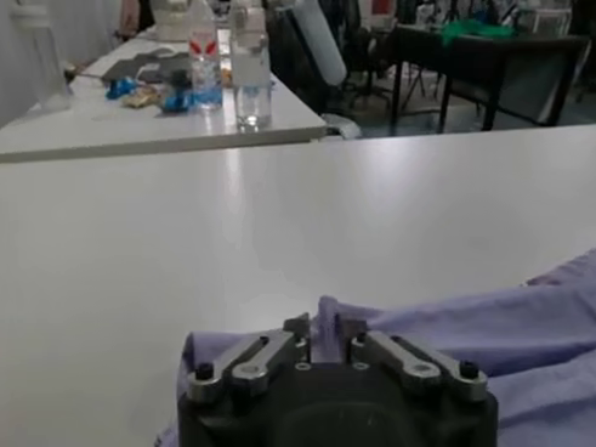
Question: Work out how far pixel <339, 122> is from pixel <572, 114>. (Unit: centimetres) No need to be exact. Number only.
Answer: 254

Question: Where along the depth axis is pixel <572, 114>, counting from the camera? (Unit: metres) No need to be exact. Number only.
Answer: 3.66

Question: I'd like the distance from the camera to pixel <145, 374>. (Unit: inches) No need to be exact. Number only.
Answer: 10

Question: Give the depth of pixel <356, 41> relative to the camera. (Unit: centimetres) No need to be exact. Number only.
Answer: 367

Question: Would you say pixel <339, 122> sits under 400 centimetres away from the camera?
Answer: yes

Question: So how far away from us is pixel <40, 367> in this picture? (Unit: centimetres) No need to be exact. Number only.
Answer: 27

